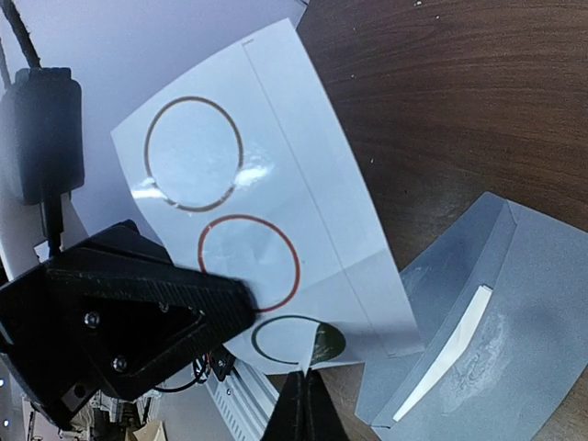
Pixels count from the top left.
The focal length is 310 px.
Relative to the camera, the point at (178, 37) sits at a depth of 55 centimeters.
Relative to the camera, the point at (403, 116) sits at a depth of 31 centimeters.
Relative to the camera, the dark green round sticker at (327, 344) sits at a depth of 10 centimeters.
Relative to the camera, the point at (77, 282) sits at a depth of 9 centimeters.
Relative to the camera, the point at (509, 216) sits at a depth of 19 centimeters.
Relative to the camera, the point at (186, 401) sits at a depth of 52 centimeters.
